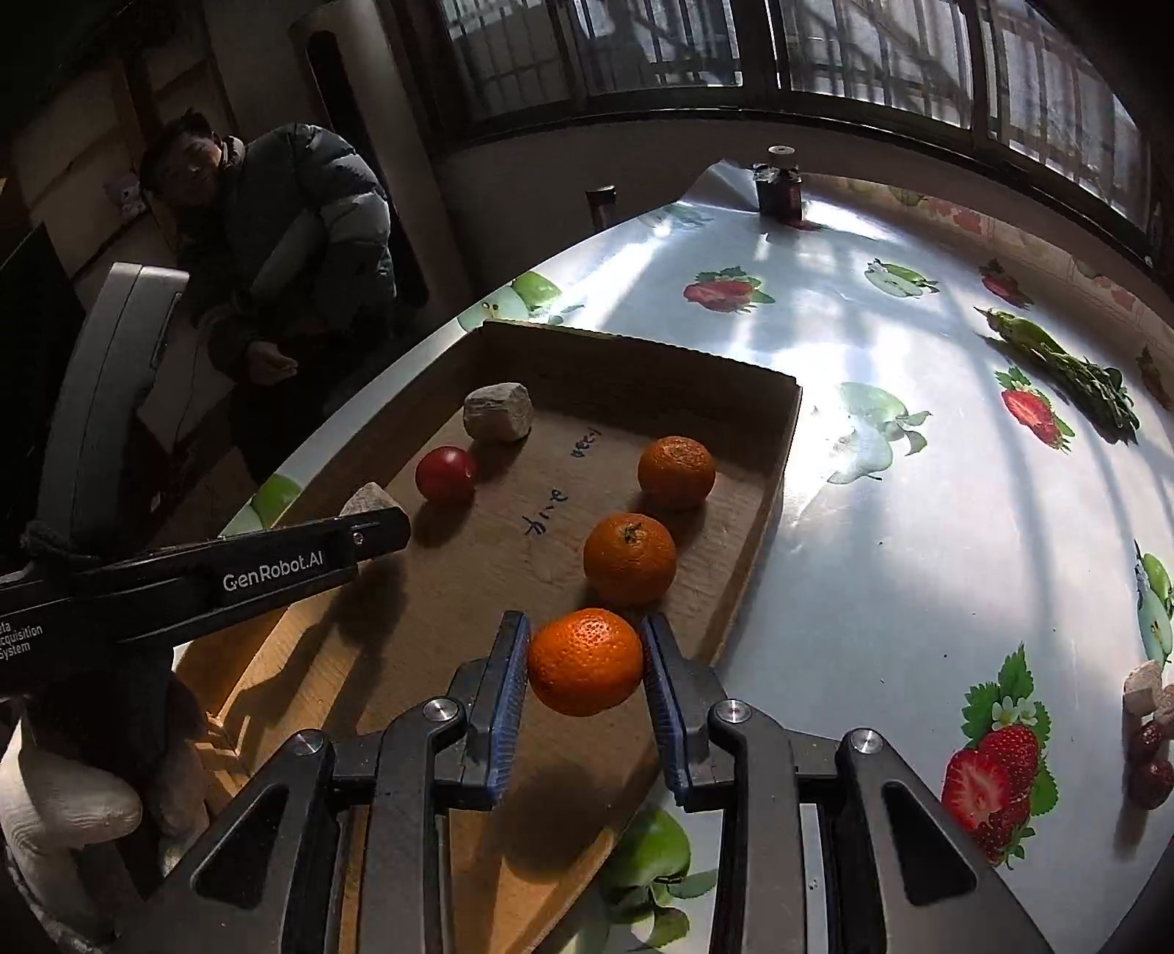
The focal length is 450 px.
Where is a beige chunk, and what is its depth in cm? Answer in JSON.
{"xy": [499, 412], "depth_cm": 22.1}
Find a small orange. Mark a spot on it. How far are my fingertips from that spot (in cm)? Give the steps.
Where the fingertips would meet: pixel (584, 631), depth ~ 12.9 cm
Small orange: pixel (585, 660), depth ~ 9.9 cm
Forward = object depth - fingertip depth = 9.9 - 12.9 = -3.0 cm
Right of the fingertips ~ 0.0 cm
Down from the fingertips ~ -0.1 cm
Distance = sqrt(forward**2 + right**2 + down**2) = sqrt((-3.0)**2 + 0.0**2 + (-0.1)**2) = 3.0 cm
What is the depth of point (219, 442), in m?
1.249
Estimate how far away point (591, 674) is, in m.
0.097
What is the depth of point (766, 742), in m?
0.065
